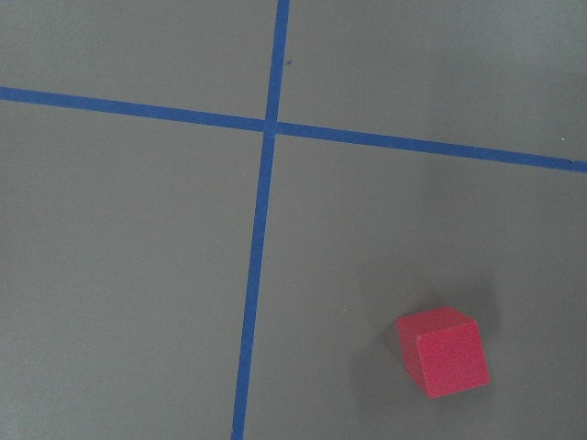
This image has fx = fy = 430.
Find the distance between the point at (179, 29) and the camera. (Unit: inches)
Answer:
13.6
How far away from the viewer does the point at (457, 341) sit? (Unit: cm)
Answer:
31.7
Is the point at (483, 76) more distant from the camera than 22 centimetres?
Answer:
Yep
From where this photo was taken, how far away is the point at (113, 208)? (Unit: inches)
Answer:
13.6
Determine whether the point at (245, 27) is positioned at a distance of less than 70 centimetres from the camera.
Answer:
Yep
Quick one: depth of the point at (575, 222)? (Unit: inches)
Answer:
14.9
